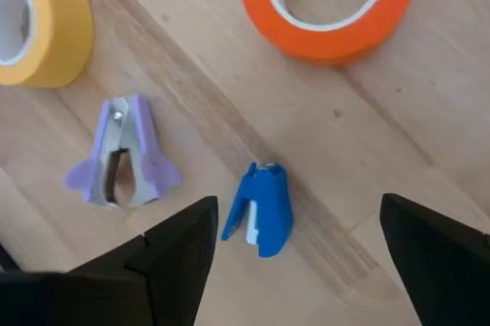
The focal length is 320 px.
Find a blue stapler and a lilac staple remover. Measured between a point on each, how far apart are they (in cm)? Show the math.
Blue stapler: pixel (263, 196), depth ≈ 12.9 cm
Lilac staple remover: pixel (125, 131), depth ≈ 15.0 cm
Offset in the image plane ≈ 7.2 cm
Depth offset = 15.0 − 12.9 = 2.1 cm
Distance = √(offset in the image plane² + depth offset²) = √(7.2² + 2.1²) = 7.5 cm
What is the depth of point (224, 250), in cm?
15.7
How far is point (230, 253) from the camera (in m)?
0.156
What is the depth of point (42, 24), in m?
0.142
